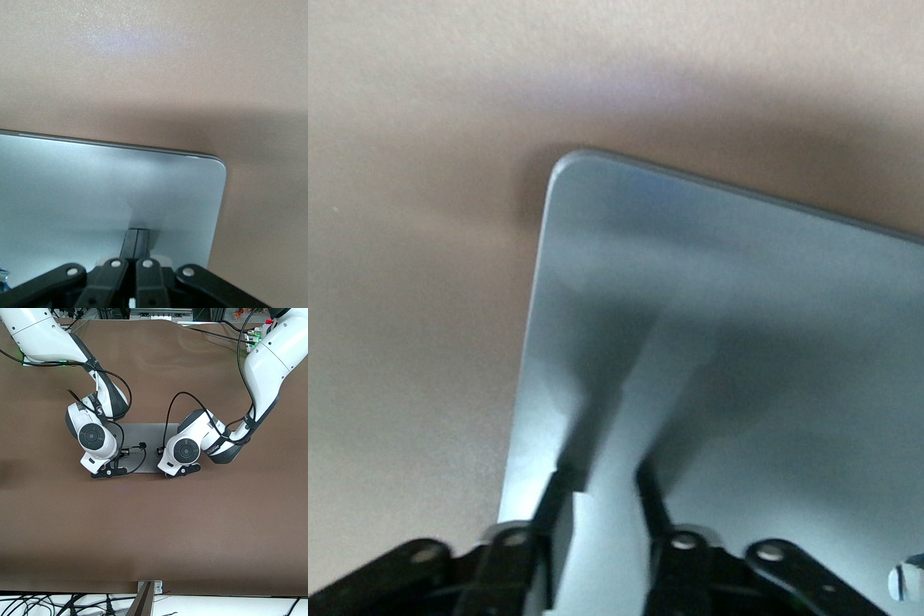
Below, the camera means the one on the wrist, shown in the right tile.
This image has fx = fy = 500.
To bring the tool in line with the lid at pixel (800, 358), nudge it right.
Aiming the end effector at the lid at pixel (800, 358) requires, in the camera image, a move up.
